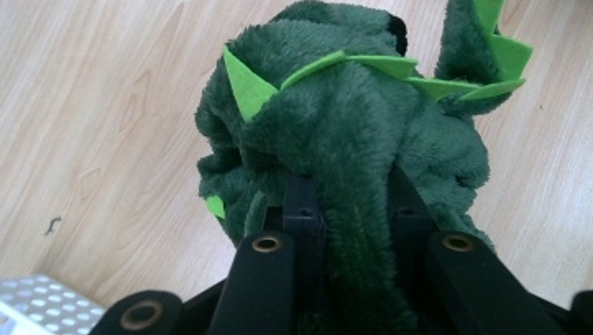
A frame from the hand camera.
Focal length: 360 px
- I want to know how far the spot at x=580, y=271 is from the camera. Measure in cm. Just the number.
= 26.4
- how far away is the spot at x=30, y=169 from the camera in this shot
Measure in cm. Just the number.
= 33.0
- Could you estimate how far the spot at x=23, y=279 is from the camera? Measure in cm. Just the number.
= 28.3
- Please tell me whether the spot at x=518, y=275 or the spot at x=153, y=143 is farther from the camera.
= spot at x=153, y=143
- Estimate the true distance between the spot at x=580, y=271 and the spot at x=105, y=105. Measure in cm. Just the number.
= 41.9
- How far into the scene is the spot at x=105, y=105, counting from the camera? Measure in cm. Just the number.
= 32.9
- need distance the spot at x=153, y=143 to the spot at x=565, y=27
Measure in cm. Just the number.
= 36.6
